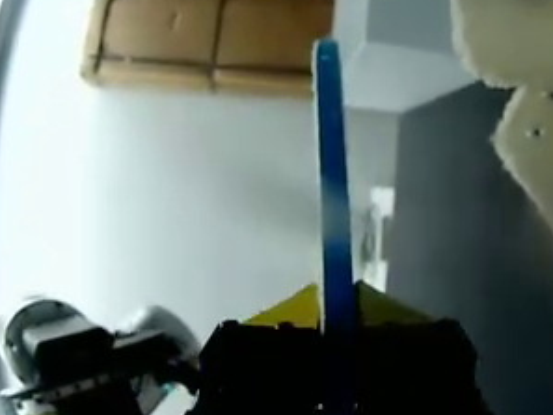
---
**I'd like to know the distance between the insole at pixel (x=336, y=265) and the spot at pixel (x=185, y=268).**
61.1 in

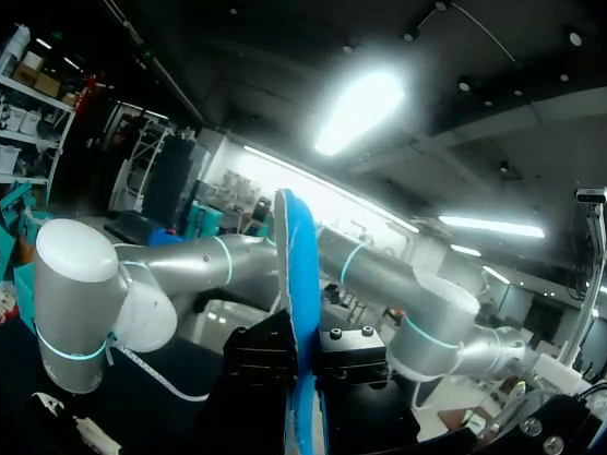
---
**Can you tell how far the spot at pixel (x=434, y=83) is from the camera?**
72.3 in

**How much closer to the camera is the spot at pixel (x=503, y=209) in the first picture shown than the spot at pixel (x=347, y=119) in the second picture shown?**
96.4 in

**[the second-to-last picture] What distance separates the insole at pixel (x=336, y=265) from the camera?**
3.4 in

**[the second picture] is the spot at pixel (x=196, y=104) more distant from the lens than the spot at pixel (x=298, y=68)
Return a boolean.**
true

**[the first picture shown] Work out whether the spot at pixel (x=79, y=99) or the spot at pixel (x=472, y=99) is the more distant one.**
the spot at pixel (x=79, y=99)

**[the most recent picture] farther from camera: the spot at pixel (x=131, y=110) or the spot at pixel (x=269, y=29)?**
the spot at pixel (x=131, y=110)

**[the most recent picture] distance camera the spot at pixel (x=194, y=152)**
63.5 in

